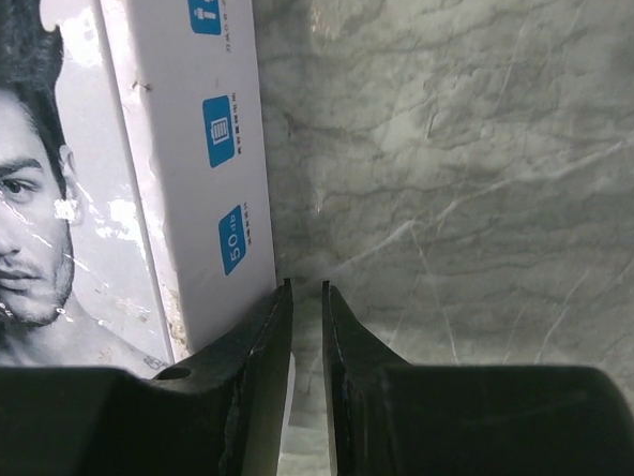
| the spot at (338,206) depth value | 6 in. |
| range to the spot at (282,333) | 5 in. |
| the spot at (329,267)–the spot at (629,301) distance | 4 in. |
| shallower of the spot at (541,192) and the spot at (329,267) | The spot at (541,192). |
| measured depth of the spot at (531,205) | 5 in. |
| depth at the spot at (629,301) | 5 in. |
| the spot at (628,122) depth value | 4 in. |
